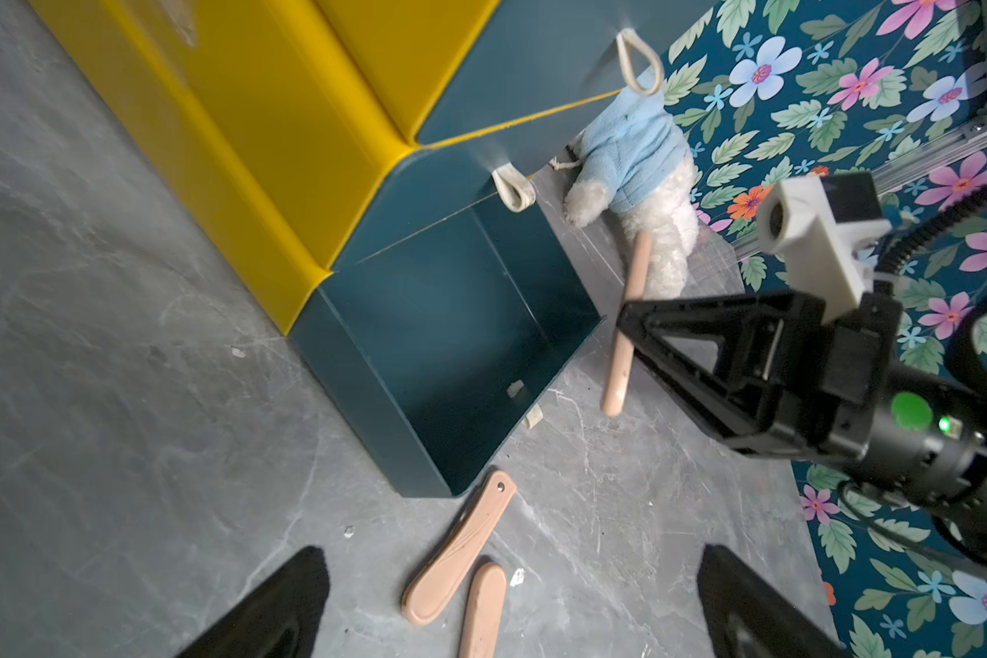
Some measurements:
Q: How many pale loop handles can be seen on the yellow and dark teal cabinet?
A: Two loop handles can be seen on the cabinet.
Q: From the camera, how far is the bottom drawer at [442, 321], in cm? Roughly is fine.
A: 28cm
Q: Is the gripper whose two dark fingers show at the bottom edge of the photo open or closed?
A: It is open.
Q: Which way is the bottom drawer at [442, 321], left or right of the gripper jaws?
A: left
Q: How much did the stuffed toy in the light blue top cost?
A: Can't tell from the photo.
